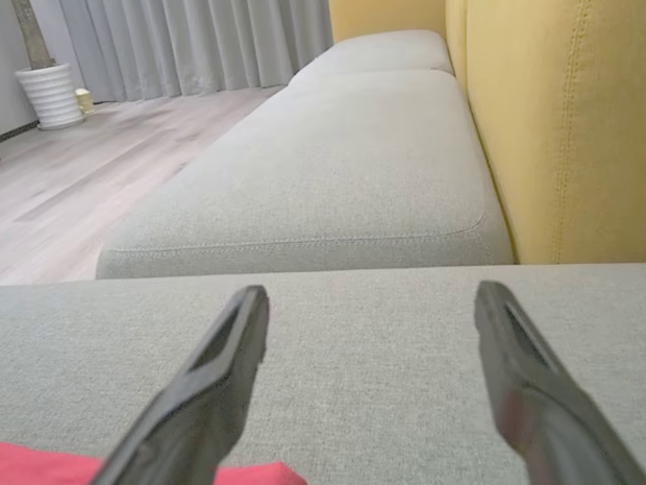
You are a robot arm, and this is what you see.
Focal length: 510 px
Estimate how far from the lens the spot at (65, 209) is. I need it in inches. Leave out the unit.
77
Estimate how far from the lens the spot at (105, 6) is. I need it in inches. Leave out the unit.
151
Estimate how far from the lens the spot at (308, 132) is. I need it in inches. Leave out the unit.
37
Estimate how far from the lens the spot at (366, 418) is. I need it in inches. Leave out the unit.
12
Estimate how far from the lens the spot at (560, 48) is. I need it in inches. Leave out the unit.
19
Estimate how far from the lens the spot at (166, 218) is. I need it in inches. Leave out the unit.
29
